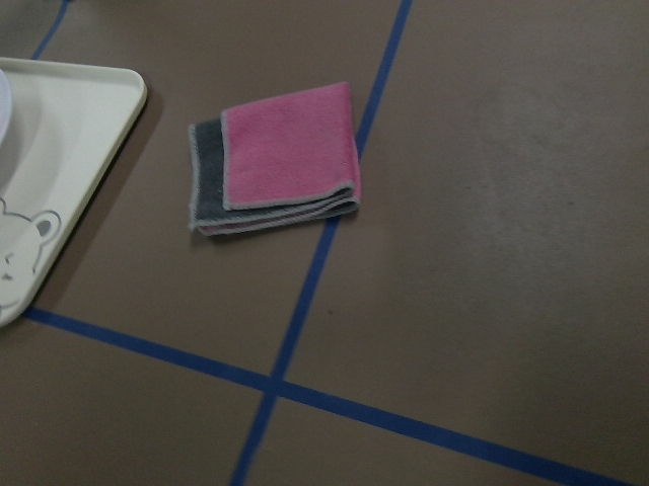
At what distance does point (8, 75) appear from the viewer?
51.2cm

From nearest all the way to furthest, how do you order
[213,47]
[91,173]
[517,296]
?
[517,296]
[91,173]
[213,47]

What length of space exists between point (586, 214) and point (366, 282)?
0.491ft

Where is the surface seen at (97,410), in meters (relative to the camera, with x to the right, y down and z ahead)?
(-0.159, 0.119, 0.328)

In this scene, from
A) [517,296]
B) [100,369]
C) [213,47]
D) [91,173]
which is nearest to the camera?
[517,296]

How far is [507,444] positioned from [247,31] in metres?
0.410

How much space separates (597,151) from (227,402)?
0.302 metres

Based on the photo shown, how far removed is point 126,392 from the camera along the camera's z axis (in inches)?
12.92

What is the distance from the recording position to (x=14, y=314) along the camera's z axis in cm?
37.0

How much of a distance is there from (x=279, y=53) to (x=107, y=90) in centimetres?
17.7

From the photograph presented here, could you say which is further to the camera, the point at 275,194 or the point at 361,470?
the point at 275,194

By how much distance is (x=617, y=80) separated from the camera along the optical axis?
0.336 meters

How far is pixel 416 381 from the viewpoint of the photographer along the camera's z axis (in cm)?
28.7

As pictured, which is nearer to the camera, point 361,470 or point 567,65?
point 361,470

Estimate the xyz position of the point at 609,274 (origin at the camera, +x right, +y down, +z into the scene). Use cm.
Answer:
(17.4, 2.0, 28.5)

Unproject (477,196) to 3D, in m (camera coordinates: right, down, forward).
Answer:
(0.106, -0.031, 0.326)

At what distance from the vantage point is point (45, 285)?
38.4cm

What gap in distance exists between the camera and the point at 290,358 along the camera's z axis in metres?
0.311

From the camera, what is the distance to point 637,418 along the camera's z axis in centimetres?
25.3

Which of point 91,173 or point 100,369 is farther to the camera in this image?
point 91,173

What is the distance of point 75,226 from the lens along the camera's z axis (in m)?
0.403

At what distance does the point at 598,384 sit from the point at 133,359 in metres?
0.302

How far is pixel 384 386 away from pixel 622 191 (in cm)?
19.9
